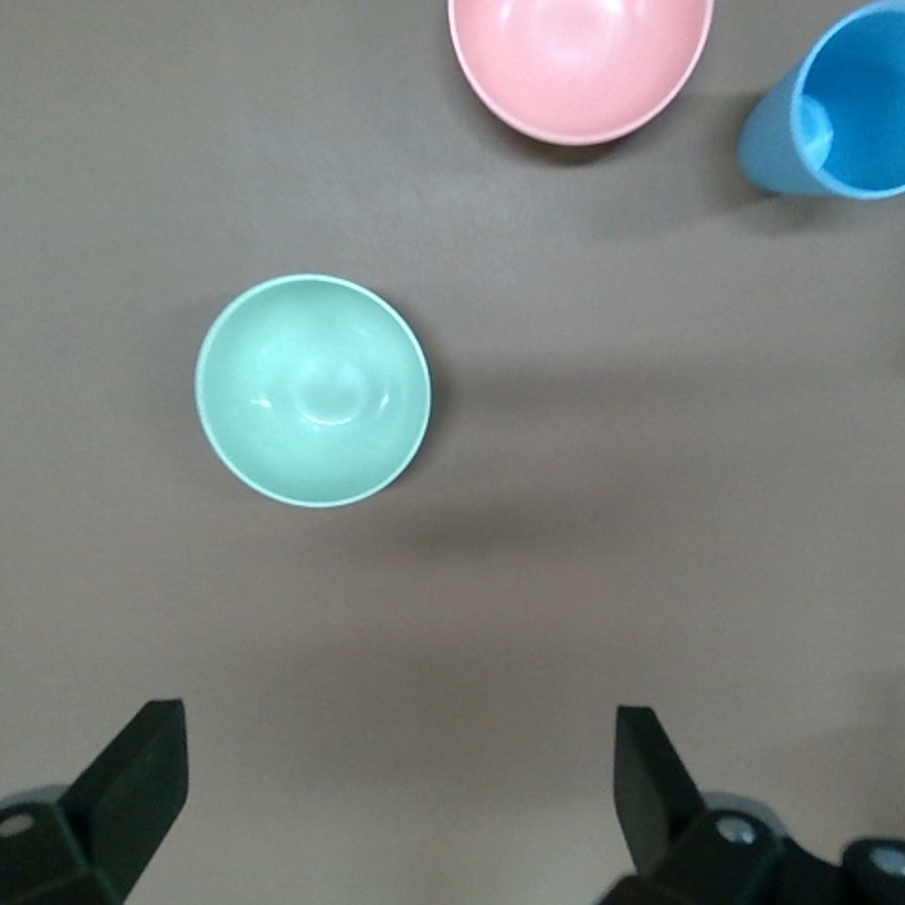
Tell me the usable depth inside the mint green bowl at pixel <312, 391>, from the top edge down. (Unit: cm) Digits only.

4

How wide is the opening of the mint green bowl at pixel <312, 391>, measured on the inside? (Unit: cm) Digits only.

12

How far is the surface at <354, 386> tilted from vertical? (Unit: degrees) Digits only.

84

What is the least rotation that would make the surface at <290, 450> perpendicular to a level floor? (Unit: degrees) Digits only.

43

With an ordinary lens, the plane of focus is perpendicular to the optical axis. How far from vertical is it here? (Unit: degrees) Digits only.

77

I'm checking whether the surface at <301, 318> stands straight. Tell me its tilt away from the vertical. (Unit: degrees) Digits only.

49

